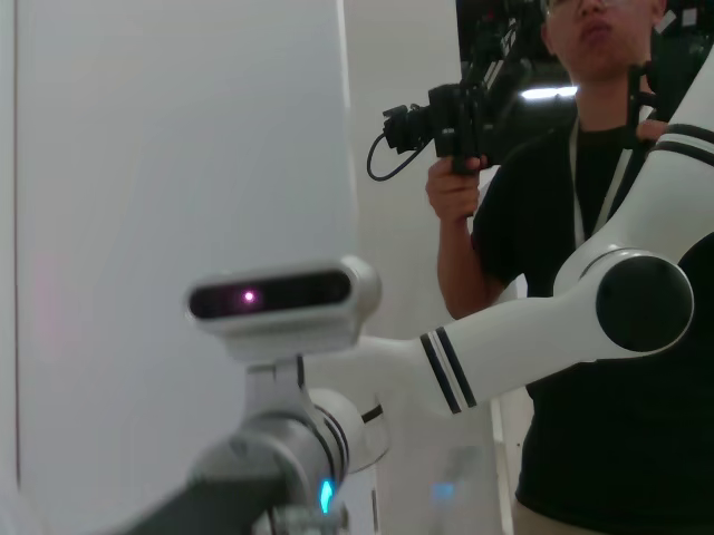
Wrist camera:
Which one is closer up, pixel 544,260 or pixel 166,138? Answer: pixel 166,138
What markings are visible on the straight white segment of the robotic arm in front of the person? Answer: The segment is marked with a pair of dark parallel bands running across it.
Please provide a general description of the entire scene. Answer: A white robotic arm extends across the view, with a pale camera-like device showing a small glowing light near its end. Behind the arm stands a person in a black T-shirt who is holding black handheld equipment. Large, plain white surfaces fill the left side of the background.
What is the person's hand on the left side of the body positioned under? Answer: A black handheld device
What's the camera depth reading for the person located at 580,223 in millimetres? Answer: about 974 mm
